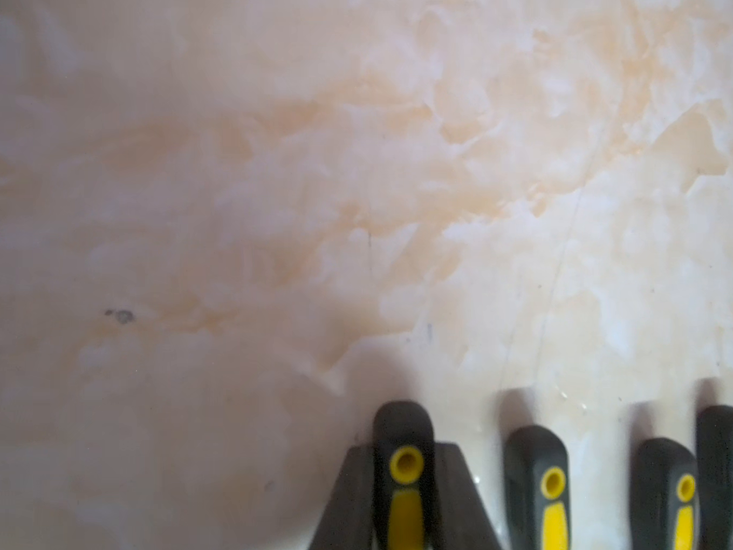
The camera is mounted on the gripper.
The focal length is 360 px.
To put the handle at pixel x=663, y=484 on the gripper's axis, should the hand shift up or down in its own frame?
Down.

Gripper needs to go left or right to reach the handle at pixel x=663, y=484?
Right.

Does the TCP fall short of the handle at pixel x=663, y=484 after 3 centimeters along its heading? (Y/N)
N.

